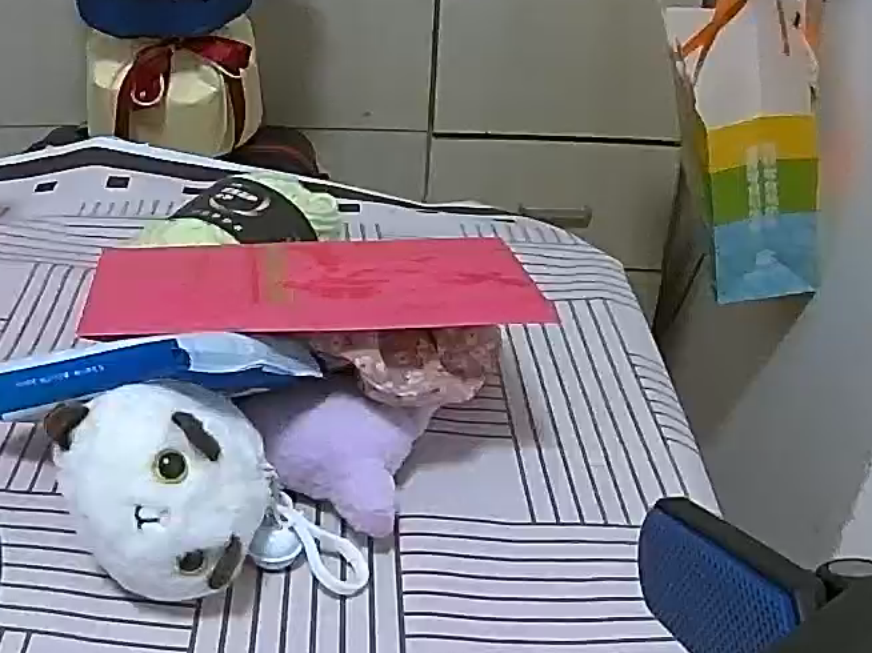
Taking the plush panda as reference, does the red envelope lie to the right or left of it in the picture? Right
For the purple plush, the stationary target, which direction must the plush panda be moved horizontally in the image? Right
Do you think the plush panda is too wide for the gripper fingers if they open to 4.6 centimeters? Yes
